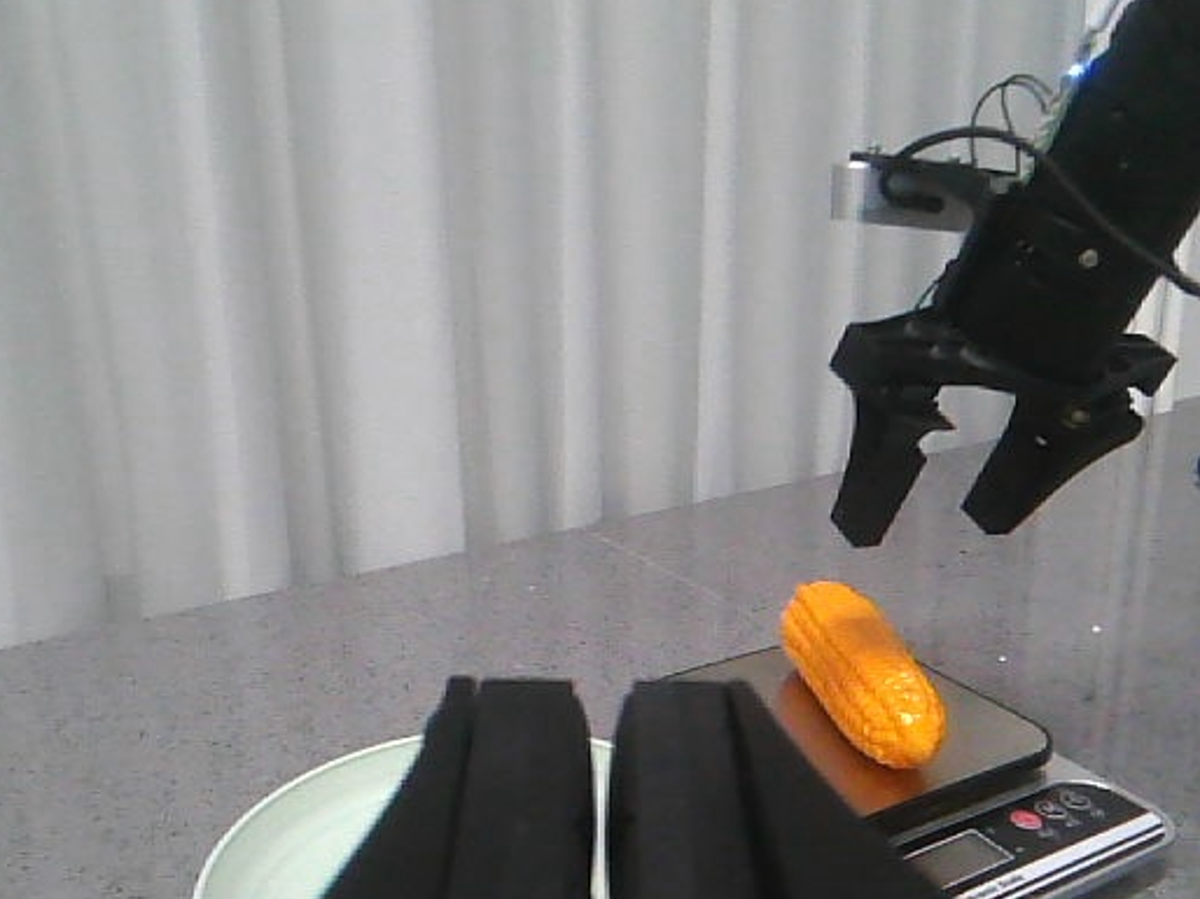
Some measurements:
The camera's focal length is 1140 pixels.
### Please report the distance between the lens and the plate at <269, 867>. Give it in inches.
18.2 in

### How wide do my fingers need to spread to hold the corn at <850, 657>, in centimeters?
4.3 cm

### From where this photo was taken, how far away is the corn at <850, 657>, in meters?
0.493 m

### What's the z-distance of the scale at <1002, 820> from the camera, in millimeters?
463 mm

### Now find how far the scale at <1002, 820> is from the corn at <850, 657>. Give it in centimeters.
8.7 cm

